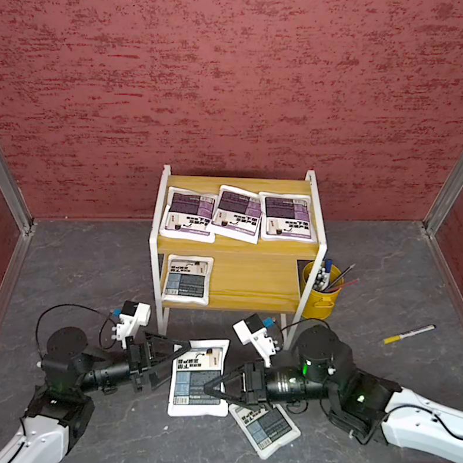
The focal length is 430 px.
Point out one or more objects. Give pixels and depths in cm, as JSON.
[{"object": "yellow pen cup", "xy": [327, 279], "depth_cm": 98.3}]
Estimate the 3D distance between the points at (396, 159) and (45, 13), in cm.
88.1
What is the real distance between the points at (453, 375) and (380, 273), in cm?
30.1
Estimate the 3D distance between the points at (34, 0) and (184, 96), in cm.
34.0
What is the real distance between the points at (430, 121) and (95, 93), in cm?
79.2
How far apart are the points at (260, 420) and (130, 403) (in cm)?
27.1
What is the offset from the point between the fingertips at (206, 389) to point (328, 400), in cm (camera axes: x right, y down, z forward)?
17.2, -1.1, -8.8
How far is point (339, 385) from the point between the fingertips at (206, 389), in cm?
21.2
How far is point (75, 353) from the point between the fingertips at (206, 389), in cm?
21.4
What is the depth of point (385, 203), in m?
1.223
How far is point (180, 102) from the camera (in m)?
0.979
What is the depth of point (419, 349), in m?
0.986
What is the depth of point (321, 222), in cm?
74.1
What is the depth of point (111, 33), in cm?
86.3
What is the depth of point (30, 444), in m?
0.546
